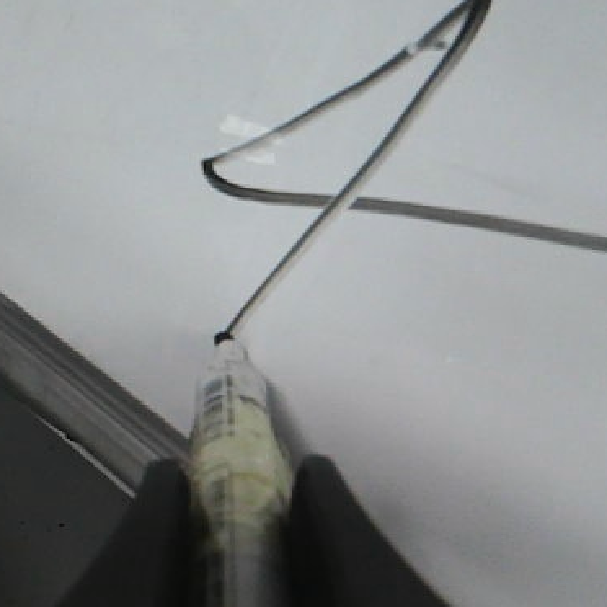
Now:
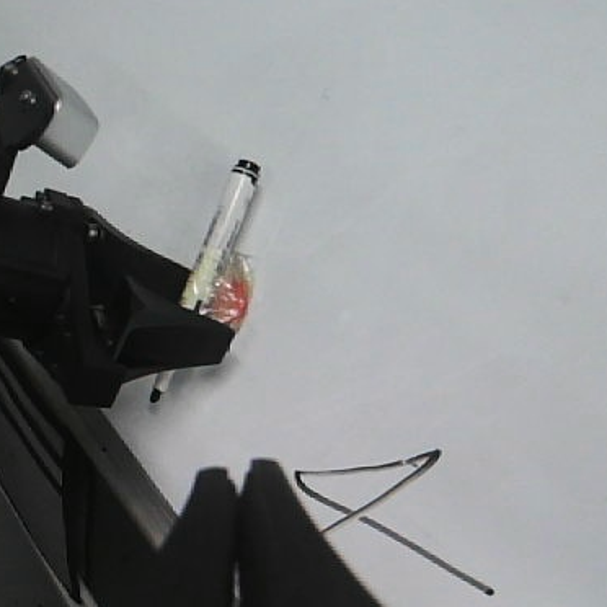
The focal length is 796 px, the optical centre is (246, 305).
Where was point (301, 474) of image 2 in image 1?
[213, 162]
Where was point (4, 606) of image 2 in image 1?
[37, 453]
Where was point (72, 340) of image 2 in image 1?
moved
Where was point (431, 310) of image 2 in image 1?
out of view
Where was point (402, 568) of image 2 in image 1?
[466, 272]
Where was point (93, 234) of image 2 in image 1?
moved
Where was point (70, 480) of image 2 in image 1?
out of view
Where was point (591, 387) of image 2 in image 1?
out of view
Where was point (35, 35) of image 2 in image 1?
out of view
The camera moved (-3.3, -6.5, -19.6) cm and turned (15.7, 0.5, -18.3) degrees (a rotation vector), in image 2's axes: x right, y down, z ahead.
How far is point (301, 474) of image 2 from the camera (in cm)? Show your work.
Same point in image 1: (213, 162)
Lens distortion: small
Corrected for the turn = (213, 162) rotated by (-15.7, -0.5, 18.3) degrees = (218, 374)
Disparity in y = 374 − 474 = -100 px
Pixels from centre = 374 − 305 = 69 px
Depth = (focal length × move down − pixels from centre × move ahead) / disparity = (796 × (-6.5) − 69 × (-19.6)) / (-100) = (-5174 − (-1352.4)) / (-100) = -3821.6 / (-100) = 38.2 cm
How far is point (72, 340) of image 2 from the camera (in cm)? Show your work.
Same point in image 1: it moved, so can't triangulate
Depth ≈ 34.5 cm
